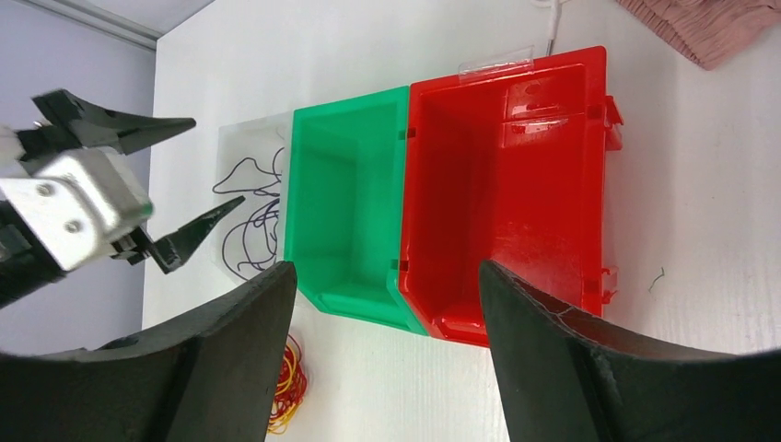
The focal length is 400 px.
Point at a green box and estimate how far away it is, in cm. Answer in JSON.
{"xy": [348, 149], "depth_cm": 37.8}
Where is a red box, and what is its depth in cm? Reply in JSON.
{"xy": [513, 131], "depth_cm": 30.2}
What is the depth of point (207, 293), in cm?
55.4
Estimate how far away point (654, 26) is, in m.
0.25
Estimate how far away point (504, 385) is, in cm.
11.6
